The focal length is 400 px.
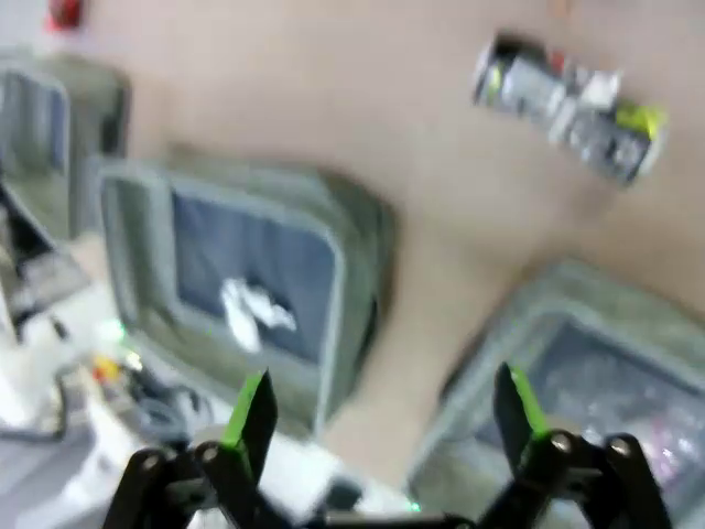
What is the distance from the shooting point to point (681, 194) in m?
0.19

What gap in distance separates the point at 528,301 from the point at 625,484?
167 mm

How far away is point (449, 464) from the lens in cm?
33.0

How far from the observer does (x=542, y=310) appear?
20.3 centimetres

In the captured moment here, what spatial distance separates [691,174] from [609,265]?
3.35 inches

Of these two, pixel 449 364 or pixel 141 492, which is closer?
pixel 141 492

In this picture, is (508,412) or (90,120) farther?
(90,120)

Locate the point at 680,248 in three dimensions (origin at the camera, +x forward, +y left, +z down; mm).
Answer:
(203, -213, -17)

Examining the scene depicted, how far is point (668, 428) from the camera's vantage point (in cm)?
23.0

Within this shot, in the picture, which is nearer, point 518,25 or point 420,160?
point 518,25

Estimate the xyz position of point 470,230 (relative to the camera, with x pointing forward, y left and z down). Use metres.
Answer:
(0.270, -0.079, -0.030)

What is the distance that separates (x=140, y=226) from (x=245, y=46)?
0.23 meters

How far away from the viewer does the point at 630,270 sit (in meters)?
0.23

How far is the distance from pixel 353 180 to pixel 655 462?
0.35 m

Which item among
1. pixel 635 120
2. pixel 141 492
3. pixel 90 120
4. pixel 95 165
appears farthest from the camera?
pixel 95 165

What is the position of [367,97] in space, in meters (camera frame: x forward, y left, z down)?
(0.270, -0.008, -0.127)

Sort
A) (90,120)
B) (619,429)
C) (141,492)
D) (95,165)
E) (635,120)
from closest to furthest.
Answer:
(141,492), (635,120), (619,429), (90,120), (95,165)

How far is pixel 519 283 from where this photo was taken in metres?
0.27

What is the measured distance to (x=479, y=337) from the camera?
0.29 meters

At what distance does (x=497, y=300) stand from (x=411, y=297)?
0.220 ft

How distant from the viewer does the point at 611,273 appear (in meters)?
0.23

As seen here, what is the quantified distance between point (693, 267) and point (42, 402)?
90.4 cm

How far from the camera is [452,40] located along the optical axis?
22.9cm
